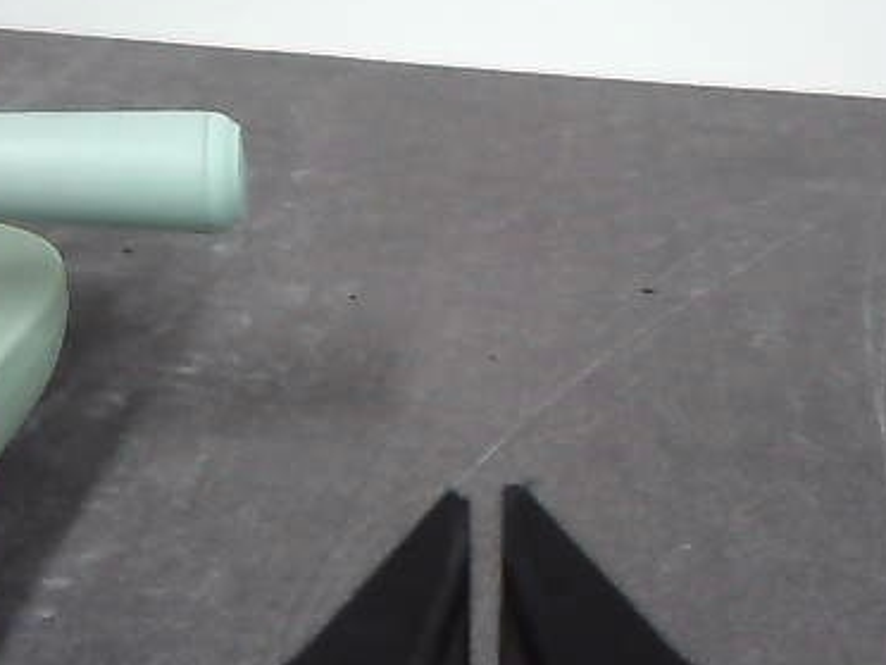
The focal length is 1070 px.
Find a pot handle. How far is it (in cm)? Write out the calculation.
Pixel: (146, 170)
Endpoints: (76, 113), (76, 222)
Size in the image = 222 − 113 = 109 px
True size ≈ 2.8 cm
Depth = focal length × true size ÷ size in the image = 1070 × 2.8 ÷ 109 = 27.5 cm
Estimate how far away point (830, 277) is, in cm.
49.1
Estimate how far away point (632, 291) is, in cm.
46.7
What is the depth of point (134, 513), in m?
0.32
